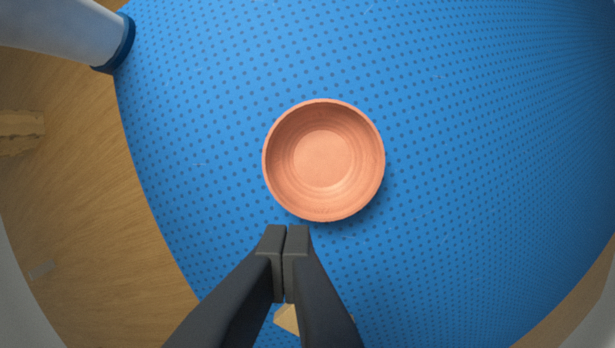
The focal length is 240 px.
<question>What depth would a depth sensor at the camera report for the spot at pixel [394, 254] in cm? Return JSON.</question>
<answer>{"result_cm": 25.9}</answer>
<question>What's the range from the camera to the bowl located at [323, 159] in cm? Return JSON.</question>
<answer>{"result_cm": 24.0}</answer>
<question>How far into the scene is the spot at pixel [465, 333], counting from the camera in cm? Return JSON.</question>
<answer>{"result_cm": 28.4}</answer>
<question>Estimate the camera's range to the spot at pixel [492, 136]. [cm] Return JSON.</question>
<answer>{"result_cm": 23.9}</answer>
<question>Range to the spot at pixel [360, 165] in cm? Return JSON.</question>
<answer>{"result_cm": 23.3}</answer>
